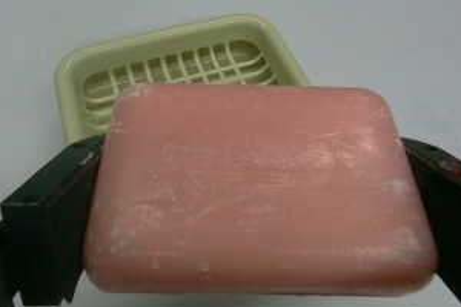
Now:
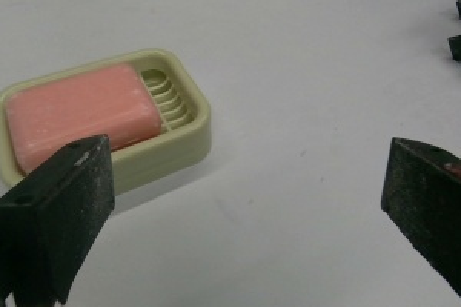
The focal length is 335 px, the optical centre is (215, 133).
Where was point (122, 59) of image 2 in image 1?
[210, 24]
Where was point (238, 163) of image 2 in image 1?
hidden
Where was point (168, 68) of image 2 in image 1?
[264, 41]
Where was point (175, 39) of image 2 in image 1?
[261, 0]
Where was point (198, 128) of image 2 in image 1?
hidden
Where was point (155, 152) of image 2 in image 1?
hidden
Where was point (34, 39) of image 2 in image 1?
out of view
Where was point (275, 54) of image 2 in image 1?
[381, 31]
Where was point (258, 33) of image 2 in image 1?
[360, 1]
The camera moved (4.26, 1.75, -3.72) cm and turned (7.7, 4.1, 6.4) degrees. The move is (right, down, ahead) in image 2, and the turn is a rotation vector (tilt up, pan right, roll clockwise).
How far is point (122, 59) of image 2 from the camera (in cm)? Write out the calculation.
Match in image 1: (210, 24)
Lens distortion: small
Corrected for the turn = (210, 24) rotated by (-7.7, -4.1, -6.4) degrees = (177, 74)
Shift in x = 177 - 122 = 55 px
Pixels from centre = 177 - 215 = -38 px
Depth = (focal length × move right - pixels from centre × move ahead) / shift = (335 × 4.26 - (-38) × (-3.72)) / 55 = (1427.1 - 141.36) / 55 = 1285.74 / 55 = 23.4 cm
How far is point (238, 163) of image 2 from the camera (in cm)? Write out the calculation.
Match in image 1: hidden, so can't triangulate
Depth by eye ≈ 22.2 cm
